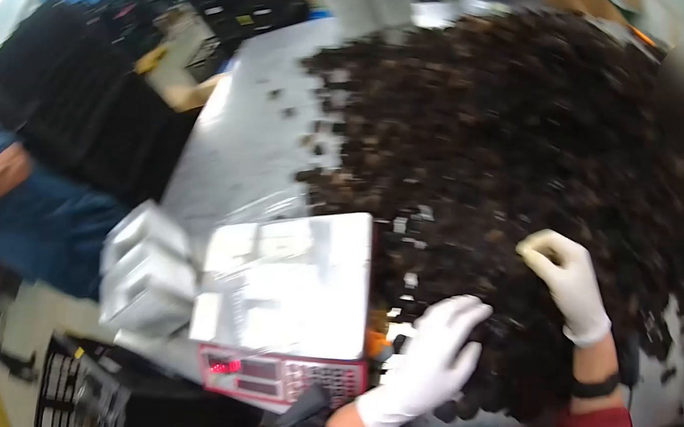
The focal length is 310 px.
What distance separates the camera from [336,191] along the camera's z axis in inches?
25.54

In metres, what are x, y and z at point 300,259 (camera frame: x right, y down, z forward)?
(-0.063, 0.070, 0.469)

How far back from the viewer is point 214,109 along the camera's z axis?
3.291 feet

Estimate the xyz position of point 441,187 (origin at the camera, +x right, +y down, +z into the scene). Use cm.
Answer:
(18.8, -5.0, 56.2)

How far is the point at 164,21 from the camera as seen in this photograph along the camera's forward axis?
14.534 ft

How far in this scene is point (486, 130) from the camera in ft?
1.616

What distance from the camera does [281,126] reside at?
812mm

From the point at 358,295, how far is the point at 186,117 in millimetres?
1536

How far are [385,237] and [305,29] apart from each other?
3.009ft

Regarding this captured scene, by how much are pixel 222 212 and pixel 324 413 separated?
0.552m

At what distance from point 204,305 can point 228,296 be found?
0.053 meters

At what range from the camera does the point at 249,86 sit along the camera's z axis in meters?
0.985

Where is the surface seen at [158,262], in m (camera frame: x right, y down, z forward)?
(-0.364, 0.096, 0.539)

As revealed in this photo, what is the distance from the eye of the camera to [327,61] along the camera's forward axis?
89.9 cm

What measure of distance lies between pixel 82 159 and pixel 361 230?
96.8cm

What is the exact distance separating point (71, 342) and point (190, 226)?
43.0 centimetres

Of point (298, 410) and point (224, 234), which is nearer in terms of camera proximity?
point (298, 410)

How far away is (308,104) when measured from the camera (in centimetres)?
82.2

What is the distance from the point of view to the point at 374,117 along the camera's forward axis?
664mm
